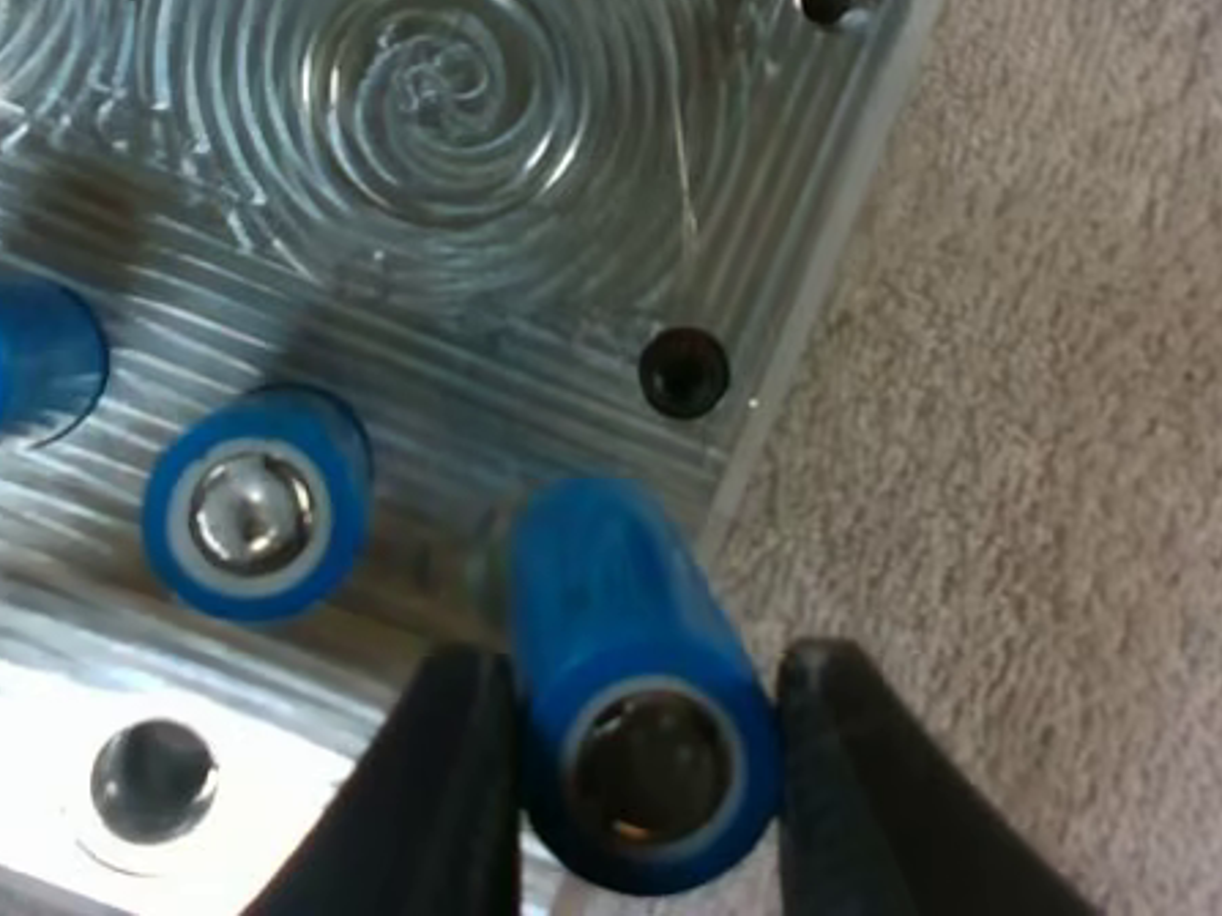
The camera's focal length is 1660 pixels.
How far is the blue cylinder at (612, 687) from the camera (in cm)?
9.9
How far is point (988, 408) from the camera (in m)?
0.246
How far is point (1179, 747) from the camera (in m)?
0.249
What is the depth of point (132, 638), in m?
0.178
